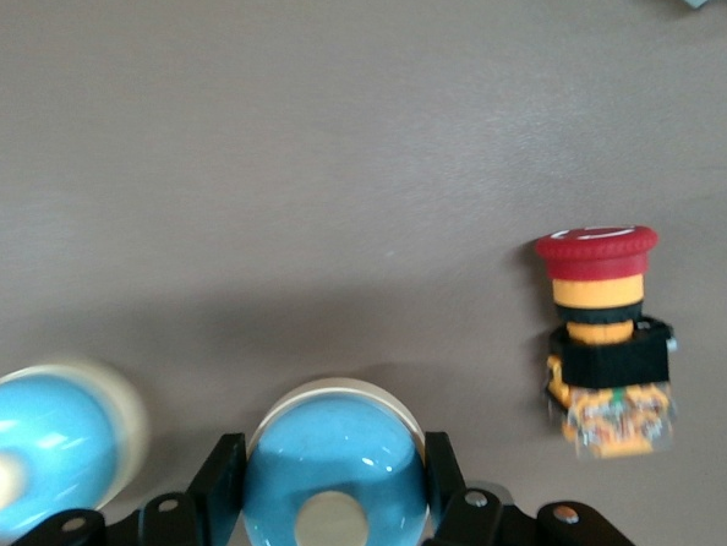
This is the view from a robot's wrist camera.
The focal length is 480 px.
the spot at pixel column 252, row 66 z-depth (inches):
7.1
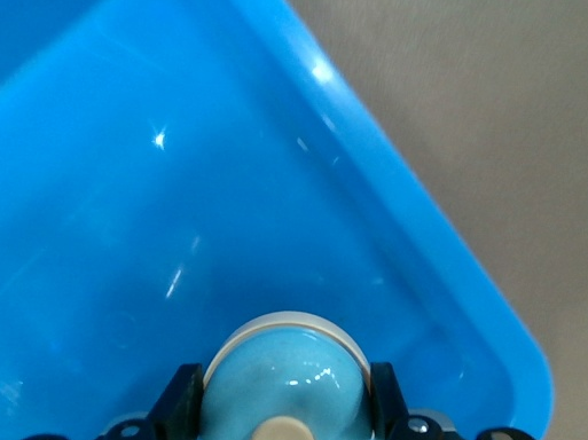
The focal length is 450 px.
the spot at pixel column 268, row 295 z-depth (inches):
7.6
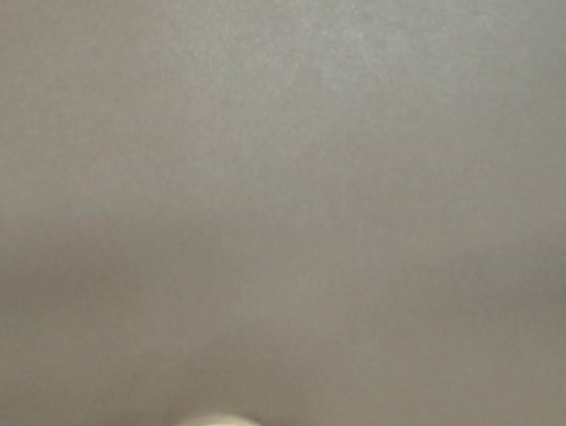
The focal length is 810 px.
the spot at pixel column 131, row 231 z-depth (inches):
12.6
